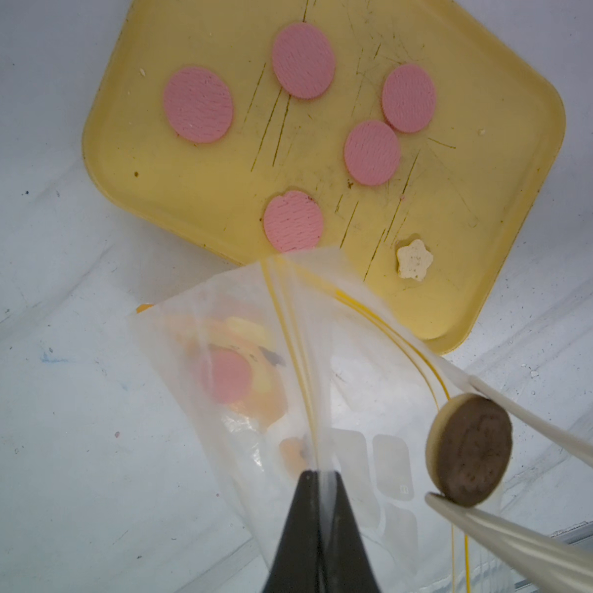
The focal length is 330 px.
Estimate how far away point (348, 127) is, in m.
0.237
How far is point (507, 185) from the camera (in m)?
0.272
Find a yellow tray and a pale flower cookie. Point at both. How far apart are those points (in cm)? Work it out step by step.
Yellow tray: at (467, 180), depth: about 26.4 cm
Pale flower cookie: at (414, 260), depth: about 26.1 cm
Offset in the image plane: about 7.4 cm
Depth offset = 26.4 - 26.1 = 0.3 cm
Straight-line distance = sqrt(offset in the image plane^2 + depth offset^2) = sqrt(7.4^2 + 0.3^2) = 7.4 cm
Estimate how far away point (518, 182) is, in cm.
27.3
